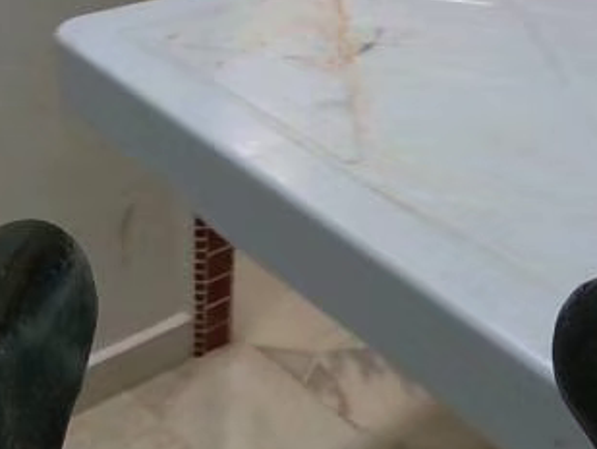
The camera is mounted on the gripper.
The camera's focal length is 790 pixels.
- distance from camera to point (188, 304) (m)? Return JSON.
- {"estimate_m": 1.176}
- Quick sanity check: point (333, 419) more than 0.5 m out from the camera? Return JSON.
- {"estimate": true}
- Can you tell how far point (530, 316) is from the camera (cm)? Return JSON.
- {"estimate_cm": 24.9}
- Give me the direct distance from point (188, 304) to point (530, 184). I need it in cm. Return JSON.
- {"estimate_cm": 91.0}
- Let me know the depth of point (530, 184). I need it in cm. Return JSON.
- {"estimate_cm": 31.5}
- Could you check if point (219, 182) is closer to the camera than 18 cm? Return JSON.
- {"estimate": false}
